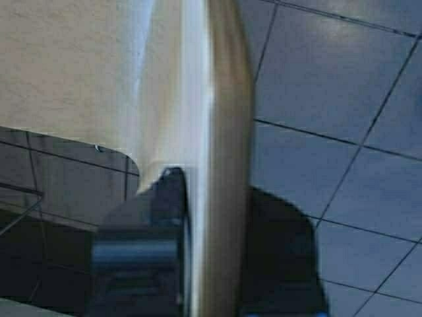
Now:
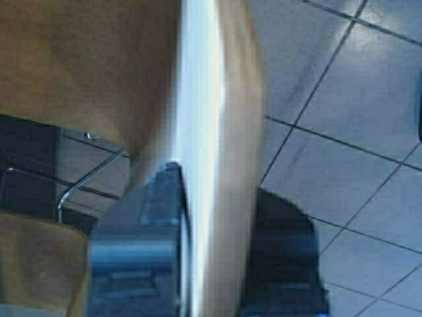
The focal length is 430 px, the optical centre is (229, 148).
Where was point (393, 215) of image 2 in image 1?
[368, 201]
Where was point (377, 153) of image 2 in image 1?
[336, 137]
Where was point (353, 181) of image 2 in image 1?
[318, 169]
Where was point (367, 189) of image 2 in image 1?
[335, 176]
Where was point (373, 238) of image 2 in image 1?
[352, 227]
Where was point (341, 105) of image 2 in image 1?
[287, 90]
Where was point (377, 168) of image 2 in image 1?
[340, 152]
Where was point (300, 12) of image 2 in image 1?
out of view
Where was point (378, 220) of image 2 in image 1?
[353, 208]
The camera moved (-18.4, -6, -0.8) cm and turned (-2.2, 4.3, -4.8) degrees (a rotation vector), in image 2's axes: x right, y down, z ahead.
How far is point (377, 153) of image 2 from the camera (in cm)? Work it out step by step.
In image 1: (336, 137)
Lens distortion: small
Corrected for the turn = (336, 137) rotated by (2.2, -4.3, 4.8) degrees = (304, 128)
Disparity in x = 304 - 377 = -73 px
Pixels from centre = 304 - 229 = 75 px
Depth = (focal length * move right - pixels from centre * move ahead) / disparity = (430 * (-18.4) - 75 * (-0.8)) / (-73) = (-7912 - (-60)) / (-73) = -7852 / (-73) = 107.6 cm
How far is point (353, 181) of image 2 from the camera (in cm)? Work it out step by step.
In image 1: (318, 169)
Lens distortion: small
Corrected for the turn = (318, 169) rotated by (2.2, -4.3, 4.8) degrees = (283, 158)
Disparity in x = 283 - 353 = -70 px
Pixels from centre = 283 - 229 = 54 px
Depth = (focal length * move right - pixels from centre * move ahead) / disparity = (430 * (-18.4) - 54 * (-0.8)) / (-70) = (-7912 - (-43.2)) / (-70) = -7868.8 / (-70) = 112.4 cm
